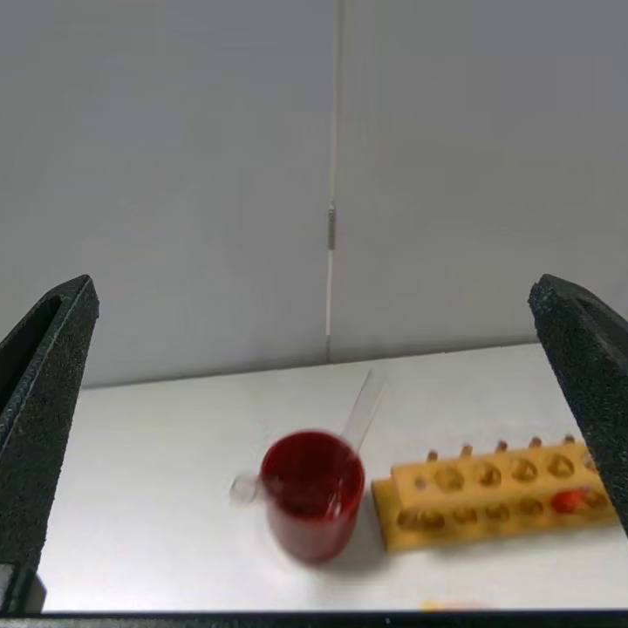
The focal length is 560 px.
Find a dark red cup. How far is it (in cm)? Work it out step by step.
Location: (310, 476)
Opposite edges: (302, 432), (328, 558)
Apparent size = √((328 - 302)² + (558 - 432)²) = 129 px
True size ≈ 10.7 cm
Depth = focal length × true size / apparent size = 560 × 10.7 / 129 = 46.4 cm
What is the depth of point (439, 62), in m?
0.432
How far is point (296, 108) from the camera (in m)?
0.448
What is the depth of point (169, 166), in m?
0.473
